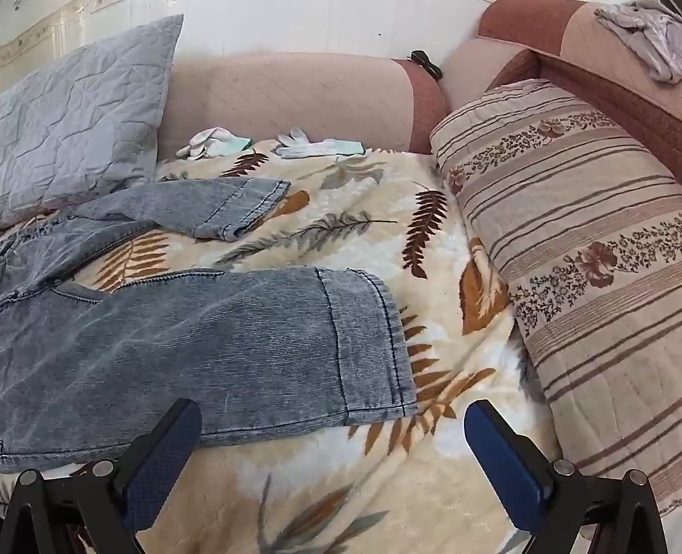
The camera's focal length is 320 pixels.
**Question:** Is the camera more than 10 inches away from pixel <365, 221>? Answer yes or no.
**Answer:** Yes

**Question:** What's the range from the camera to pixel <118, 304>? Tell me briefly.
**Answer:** 9.9 inches, roughly.

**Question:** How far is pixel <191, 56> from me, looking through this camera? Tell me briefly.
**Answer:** Looks like 22.4 inches.

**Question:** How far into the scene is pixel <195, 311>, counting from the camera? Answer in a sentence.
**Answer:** Its depth is about 9.4 inches.

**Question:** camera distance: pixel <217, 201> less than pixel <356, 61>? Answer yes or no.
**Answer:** Yes

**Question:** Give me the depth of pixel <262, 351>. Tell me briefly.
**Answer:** Somewhere near 8.9 inches.

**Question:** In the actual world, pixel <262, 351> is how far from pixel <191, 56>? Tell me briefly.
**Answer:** Best guess: 30.2 inches.

